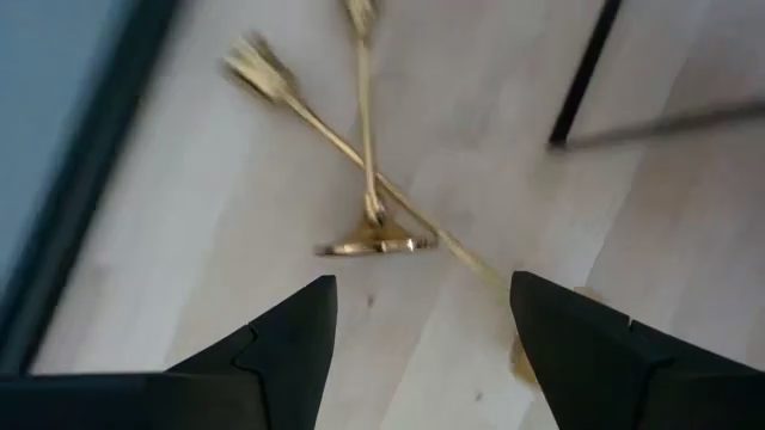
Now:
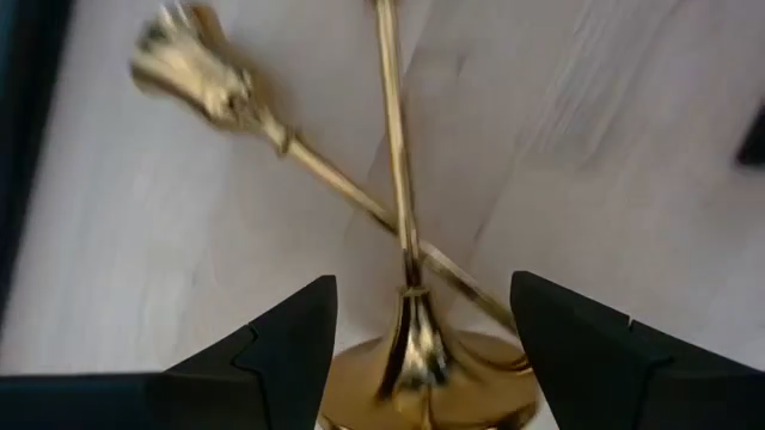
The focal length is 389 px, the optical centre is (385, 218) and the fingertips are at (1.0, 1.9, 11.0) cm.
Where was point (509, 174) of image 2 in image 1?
[427, 149]
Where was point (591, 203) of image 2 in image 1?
[470, 169]
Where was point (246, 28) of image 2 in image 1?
[281, 49]
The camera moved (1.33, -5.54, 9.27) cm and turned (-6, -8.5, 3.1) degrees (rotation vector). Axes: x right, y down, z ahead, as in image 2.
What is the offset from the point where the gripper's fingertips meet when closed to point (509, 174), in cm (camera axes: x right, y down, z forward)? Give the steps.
Same point in image 1: (427, 149)
Lens distortion: small
Corrected for the turn = (427, 149) rotated by (6, 8.5, -3.1) degrees = (483, 100)
Parallax in y = 100 - 174 = -74 px
Pixels from centre = 100 - 218 = -118 px
Depth = (focal length * move down - pixels from centre * move ahead) / parallax = (389 * (-5.54) - (-118) * 9.27) / (-74) = (-2155.06 - (-1093.86)) / (-74) = -1061.2 / (-74) = 14.3 cm
Right of the camera = (x - centre x) * depth / focal length = (509 - 385) * 14.3 / 389 = 4.6 cm
Down from the camera = (y - centre y) * depth / focal length = (174 - 218) * 14.3 / 389 = -1.6 cm
From the fingertips = (right, down, depth) - fingertips = (4.6, -1.6, 14.3) - (1.0, 1.9, 11.0) = (3.6, -3.5, 3.3) cm
Would closing now pinch that exact spot? no
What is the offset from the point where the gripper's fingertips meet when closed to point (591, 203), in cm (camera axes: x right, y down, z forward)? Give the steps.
Same point in image 1: (470, 169)
Lens distortion: small
Corrected for the turn = (470, 169) rotated by (6, 8.5, -3.1) degrees = (531, 117)
Parallax in y = 117 - 203 = -86 px
Pixels from centre = 117 - 218 = -101 px
Depth = (focal length * move down - pixels from centre * move ahead) / parallax = (389 * (-5.54) - (-101) * 9.27) / (-86) = (-2155.06 - (-936.27)) / (-86) = -1218.79 / (-86) = 14.2 cm
Right of the camera = (x - centre x) * depth / focal length = (591 - 385) * 14.2 / 389 = 7.5 cm
Down from the camera = (y - centre y) * depth / focal length = (203 - 218) * 14.2 / 389 = -0.5 cm
From the fingertips = (right, down, depth) - fingertips = (7.5, -0.5, 14.2) - (1.0, 1.9, 11.0) = (6.5, -2.4, 3.2) cm
Would closing now pinch that exact spot? no
